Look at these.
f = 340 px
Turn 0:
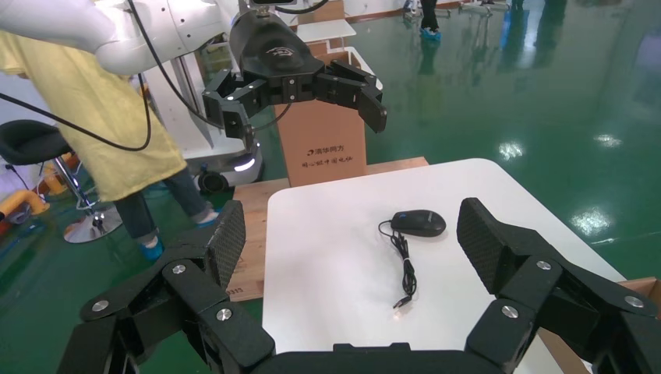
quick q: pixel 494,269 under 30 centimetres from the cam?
Yes.
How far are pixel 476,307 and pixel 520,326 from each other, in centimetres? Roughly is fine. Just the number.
51
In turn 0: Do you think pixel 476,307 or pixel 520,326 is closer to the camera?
pixel 520,326
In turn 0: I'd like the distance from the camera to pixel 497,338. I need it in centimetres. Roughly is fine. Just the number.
7
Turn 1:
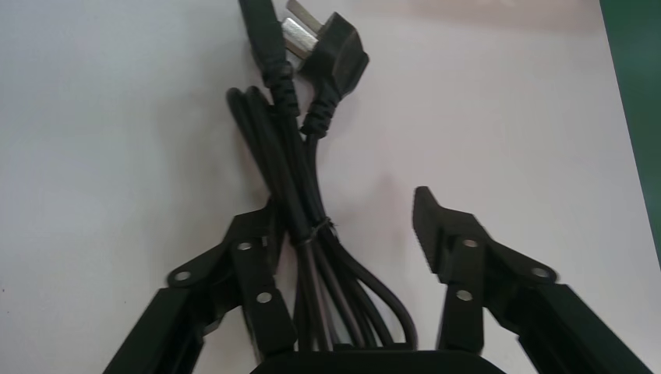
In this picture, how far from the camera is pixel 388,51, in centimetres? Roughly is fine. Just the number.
20
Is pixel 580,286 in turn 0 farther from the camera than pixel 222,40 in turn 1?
No.
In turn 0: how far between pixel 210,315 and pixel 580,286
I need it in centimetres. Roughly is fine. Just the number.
10
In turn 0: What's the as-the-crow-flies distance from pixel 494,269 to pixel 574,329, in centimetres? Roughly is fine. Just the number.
3
